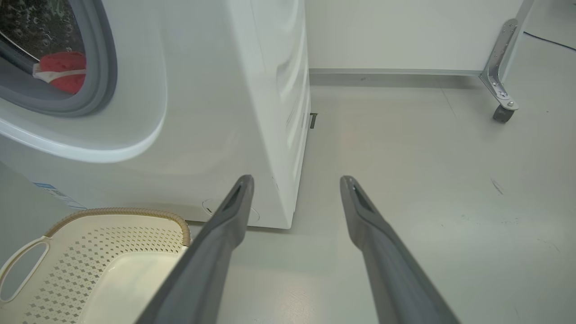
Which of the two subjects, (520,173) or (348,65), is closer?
(520,173)

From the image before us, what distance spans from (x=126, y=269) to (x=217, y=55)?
470 mm

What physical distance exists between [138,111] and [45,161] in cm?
26.2

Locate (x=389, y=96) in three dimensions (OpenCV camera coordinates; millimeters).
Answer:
(344, -218, 736)

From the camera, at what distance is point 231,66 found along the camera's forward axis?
0.190 meters

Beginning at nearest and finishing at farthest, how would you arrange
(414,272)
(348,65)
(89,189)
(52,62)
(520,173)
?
(414,272), (52,62), (89,189), (520,173), (348,65)

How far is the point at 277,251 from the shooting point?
425mm

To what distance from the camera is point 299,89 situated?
0.450 meters

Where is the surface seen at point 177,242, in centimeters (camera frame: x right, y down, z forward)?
(-20.2, 15.2, 40.5)

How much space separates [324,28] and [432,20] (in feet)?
0.974

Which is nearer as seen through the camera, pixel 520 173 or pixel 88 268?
pixel 88 268

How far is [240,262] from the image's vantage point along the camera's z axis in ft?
1.376

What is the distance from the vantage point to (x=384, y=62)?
0.702 m

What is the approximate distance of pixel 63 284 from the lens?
0.358 metres

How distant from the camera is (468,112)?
643mm

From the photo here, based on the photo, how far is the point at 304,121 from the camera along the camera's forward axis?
574mm

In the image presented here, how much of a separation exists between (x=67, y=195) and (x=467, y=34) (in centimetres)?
108.8
